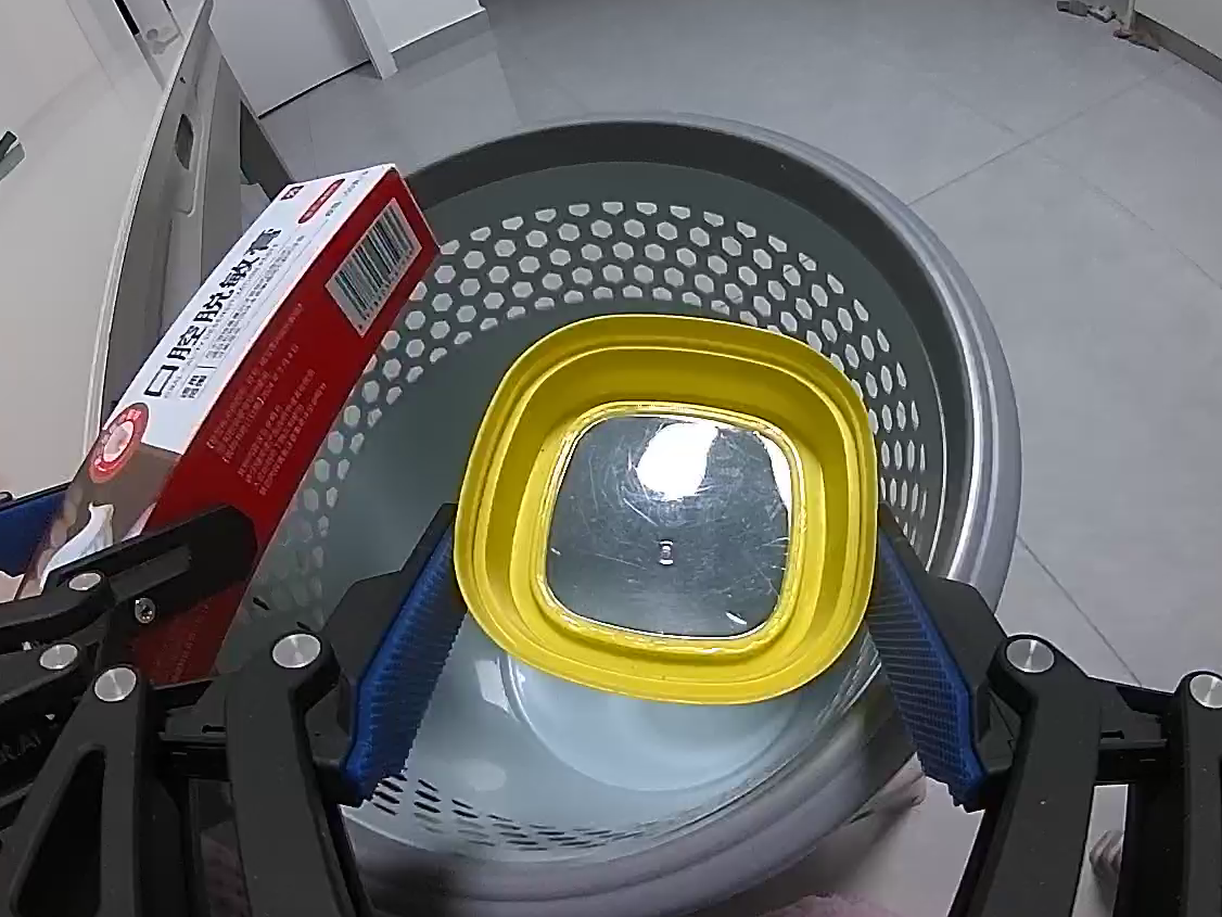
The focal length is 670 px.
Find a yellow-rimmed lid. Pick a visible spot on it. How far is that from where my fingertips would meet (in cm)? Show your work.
Where the fingertips would meet: at (667, 549), depth ≈ 12.9 cm
Yellow-rimmed lid: at (666, 509), depth ≈ 12.4 cm
Forward = object depth - fingertip depth = 12.4 - 12.9 = -0.5 cm
Right of the fingertips ≈ 0.0 cm
Down from the fingertips ≈ -0.9 cm
Total distance = √(forward² + right² + down²) = √((-0.5)² + 0.0² + (-0.9)²) = 1.0 cm
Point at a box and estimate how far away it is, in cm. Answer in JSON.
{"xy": [270, 373], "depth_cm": 14.0}
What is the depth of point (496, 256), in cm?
28.3
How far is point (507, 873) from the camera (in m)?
0.099
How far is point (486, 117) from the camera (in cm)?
172.3
